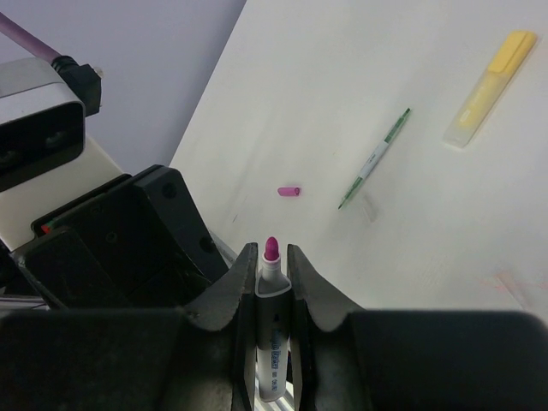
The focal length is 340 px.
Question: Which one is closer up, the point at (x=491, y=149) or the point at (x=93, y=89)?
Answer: The point at (x=93, y=89), by the look of it.

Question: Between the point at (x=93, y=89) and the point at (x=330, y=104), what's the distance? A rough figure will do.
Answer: Best guess: 37 centimeters.

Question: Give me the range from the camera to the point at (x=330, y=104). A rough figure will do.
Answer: The point at (x=330, y=104) sits about 46 centimeters away.

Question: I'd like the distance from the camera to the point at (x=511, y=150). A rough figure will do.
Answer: Looks like 30 centimeters.

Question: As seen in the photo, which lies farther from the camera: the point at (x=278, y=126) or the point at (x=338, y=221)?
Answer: The point at (x=278, y=126) is farther.

